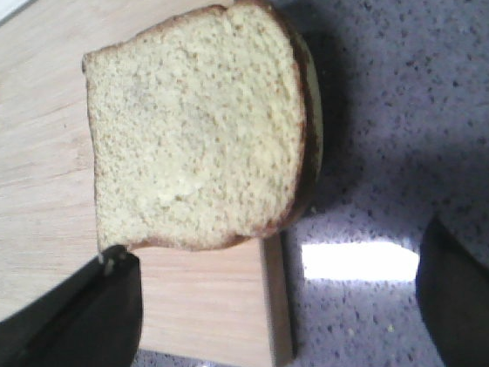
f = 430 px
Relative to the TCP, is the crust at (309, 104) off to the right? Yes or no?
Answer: Yes
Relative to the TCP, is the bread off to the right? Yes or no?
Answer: No
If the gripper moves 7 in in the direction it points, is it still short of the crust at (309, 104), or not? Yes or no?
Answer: No
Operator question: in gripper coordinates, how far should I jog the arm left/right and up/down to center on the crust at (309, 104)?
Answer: Right 0.5 in, then up 1.2 in
